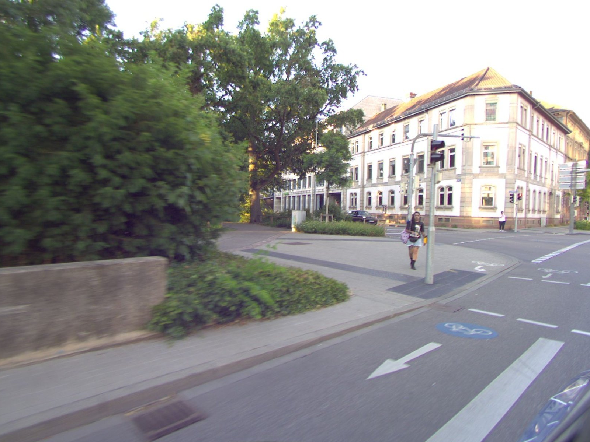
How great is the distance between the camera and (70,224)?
413cm

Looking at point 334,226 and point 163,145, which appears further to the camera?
point 334,226

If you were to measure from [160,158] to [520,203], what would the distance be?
38729 mm

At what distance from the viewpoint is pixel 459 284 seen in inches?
328

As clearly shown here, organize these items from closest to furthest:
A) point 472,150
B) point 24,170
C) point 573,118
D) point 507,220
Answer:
point 24,170 < point 507,220 < point 472,150 < point 573,118

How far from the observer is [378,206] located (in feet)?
160

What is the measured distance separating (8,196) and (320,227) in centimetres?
1880

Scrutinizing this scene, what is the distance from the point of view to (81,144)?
13.1ft

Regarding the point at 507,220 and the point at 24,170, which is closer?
the point at 24,170

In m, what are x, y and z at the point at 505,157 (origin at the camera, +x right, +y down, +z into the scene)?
(18.71, -5.51, 34.22)

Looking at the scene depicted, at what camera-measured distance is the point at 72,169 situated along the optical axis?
385 centimetres

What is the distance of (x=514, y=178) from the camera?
3403 cm

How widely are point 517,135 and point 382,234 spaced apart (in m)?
21.0

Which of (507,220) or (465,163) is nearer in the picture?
(507,220)

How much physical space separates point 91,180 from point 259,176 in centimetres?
3106

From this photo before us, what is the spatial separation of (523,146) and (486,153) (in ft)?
20.3

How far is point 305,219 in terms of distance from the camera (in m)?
24.8

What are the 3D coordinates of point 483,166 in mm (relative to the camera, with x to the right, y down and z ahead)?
(17090, -4771, 34609)

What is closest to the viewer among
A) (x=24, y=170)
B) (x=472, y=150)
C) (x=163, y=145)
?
(x=24, y=170)

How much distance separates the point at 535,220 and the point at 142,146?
44.6 metres

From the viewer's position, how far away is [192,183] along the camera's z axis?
5281 millimetres

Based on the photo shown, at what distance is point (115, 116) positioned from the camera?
4030mm

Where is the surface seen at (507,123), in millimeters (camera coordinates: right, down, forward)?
(18838, -8426, 34048)
